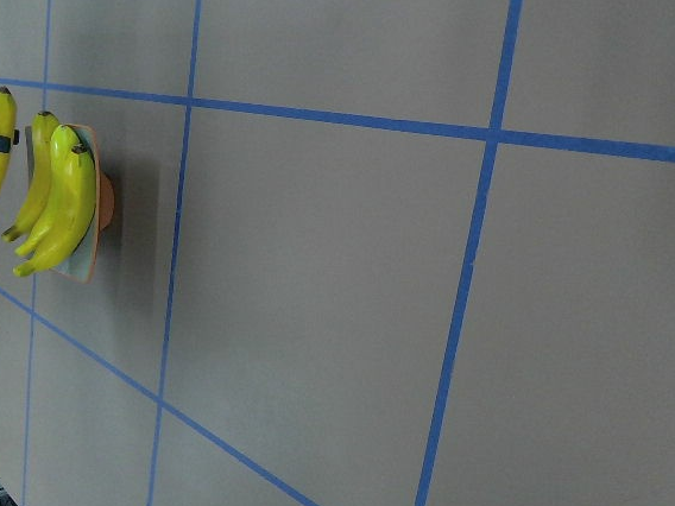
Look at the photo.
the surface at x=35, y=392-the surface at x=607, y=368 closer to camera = the surface at x=607, y=368
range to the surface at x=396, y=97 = 487 mm
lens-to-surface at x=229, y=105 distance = 629 mm
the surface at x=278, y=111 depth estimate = 580 mm
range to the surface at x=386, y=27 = 489 mm
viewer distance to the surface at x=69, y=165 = 726 mm
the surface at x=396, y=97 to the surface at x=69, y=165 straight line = 472 mm
